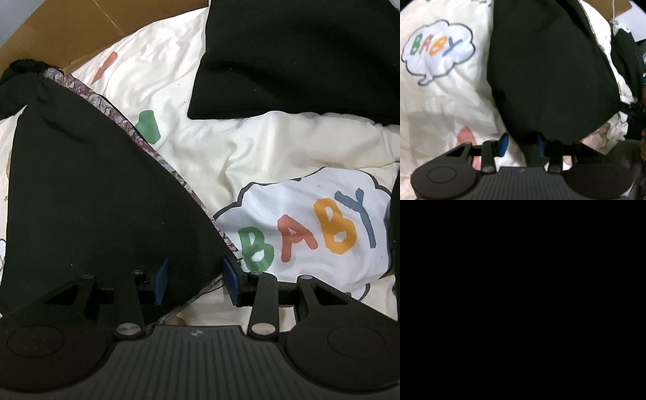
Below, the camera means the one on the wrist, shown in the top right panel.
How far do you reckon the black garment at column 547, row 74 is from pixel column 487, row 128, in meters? 0.126
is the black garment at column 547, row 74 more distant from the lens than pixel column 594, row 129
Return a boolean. False
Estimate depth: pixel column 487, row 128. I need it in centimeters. 15.7
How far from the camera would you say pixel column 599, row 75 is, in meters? 0.227
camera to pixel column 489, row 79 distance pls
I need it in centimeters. 15.9
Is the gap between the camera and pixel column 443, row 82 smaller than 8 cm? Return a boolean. False
